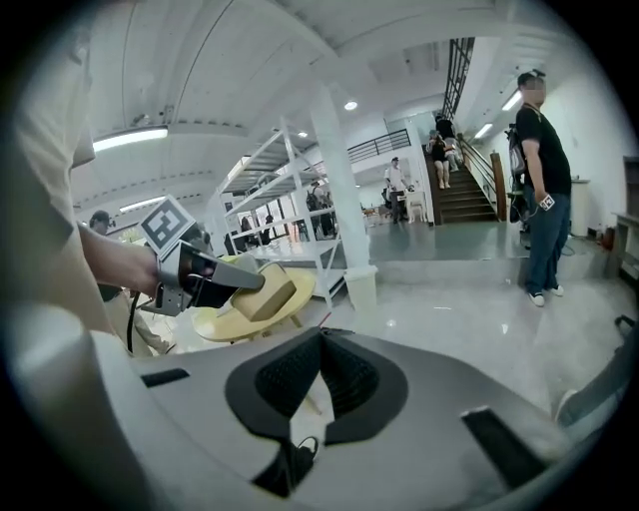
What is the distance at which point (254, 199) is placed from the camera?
1.869 metres

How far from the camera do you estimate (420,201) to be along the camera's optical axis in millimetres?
3142

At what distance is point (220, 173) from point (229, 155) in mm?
855

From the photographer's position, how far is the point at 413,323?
104.2 cm

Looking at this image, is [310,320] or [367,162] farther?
[367,162]

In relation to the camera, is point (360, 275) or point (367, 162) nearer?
point (360, 275)

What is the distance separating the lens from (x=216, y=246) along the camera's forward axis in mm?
4584

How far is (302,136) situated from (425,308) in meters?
2.099

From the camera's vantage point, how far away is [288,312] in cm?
47.4

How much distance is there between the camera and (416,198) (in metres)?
3.147

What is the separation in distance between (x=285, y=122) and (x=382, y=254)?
6.121 feet

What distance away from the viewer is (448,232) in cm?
203.2

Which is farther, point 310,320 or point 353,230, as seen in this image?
point 353,230

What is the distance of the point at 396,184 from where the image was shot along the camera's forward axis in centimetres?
379.9

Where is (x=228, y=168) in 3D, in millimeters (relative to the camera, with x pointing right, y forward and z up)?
(-2313, 3160, 2057)

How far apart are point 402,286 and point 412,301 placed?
29.8 centimetres

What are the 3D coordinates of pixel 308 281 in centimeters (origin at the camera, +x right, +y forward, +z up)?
(-5.7, 67.8, -14.5)

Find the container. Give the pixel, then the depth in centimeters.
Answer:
(269, 296), 21.8 centimeters
